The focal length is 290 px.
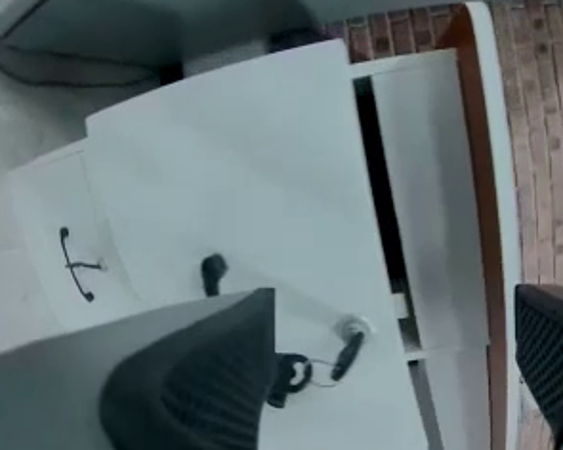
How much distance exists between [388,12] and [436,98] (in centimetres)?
61.8

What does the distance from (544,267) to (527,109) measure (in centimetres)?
53.4

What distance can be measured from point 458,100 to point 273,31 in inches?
25.51

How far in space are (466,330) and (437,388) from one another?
111 millimetres

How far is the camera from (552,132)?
0.537 metres

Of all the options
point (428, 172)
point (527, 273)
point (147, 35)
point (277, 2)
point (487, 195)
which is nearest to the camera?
point (487, 195)

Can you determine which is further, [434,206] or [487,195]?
[434,206]

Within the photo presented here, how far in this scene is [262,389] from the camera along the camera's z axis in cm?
10.1

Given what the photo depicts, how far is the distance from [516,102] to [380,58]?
40.9 centimetres

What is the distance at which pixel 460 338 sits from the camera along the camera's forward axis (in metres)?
0.279

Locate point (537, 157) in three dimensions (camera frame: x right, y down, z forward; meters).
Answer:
(0.699, -0.160, 0.580)

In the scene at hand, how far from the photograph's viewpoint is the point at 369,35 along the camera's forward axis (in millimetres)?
642

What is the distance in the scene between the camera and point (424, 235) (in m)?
0.248

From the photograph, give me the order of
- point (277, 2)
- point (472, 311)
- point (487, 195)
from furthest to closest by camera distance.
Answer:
point (277, 2) → point (472, 311) → point (487, 195)

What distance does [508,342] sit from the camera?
0.199 metres

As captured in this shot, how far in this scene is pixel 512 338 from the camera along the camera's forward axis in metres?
0.195

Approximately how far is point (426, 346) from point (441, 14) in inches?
30.68

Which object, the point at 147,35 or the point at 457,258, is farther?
the point at 147,35

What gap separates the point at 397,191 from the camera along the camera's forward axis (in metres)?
0.243

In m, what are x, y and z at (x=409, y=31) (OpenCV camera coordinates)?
(0.303, -0.509, 0.598)

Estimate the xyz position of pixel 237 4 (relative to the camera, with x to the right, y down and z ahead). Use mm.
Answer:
(-118, -407, 487)

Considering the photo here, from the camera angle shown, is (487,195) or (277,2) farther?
(277,2)

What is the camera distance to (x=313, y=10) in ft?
1.796
